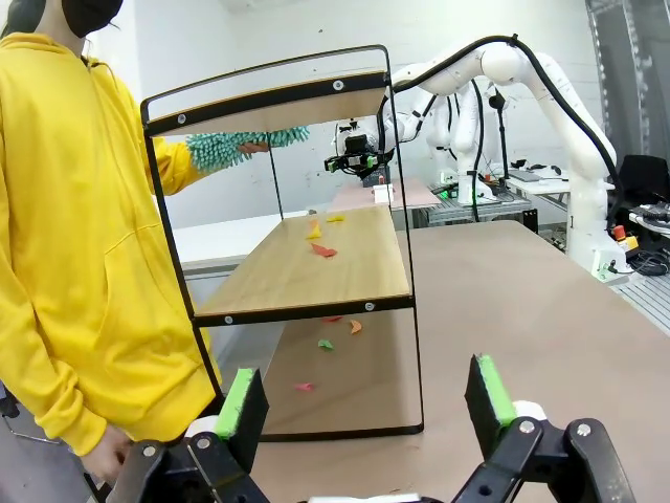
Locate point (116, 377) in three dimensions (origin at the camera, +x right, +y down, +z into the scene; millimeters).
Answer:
(-300, 142, 426)

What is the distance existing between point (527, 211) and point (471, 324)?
165.8 cm

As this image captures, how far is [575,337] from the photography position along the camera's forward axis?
1.499ft

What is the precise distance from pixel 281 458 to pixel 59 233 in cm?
36.0

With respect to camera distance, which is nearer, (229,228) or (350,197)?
(229,228)

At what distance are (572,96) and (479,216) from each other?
1.17 meters

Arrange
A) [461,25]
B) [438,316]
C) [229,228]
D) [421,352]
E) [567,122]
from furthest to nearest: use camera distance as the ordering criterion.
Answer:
[461,25], [229,228], [567,122], [438,316], [421,352]

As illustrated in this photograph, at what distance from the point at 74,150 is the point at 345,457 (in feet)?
1.54

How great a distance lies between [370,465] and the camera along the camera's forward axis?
33.3cm

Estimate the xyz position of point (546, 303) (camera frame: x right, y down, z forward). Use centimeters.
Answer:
(33.8, 5.4, 56.4)

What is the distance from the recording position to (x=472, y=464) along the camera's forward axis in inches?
12.17

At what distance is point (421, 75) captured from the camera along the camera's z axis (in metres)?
0.90

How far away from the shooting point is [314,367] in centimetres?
51.8

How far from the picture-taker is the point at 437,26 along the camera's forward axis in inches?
117.66

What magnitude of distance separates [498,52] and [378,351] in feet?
2.59

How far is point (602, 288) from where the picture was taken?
0.57m

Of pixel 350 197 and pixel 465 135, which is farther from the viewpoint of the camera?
pixel 350 197

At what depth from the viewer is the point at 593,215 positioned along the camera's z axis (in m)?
0.83

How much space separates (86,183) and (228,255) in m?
0.76

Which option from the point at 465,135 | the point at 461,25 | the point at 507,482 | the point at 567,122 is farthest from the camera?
the point at 461,25

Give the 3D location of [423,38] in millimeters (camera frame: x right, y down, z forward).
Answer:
(754, -2181, 3038)

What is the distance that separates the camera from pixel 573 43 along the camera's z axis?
2.88 meters

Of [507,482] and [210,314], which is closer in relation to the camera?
[507,482]
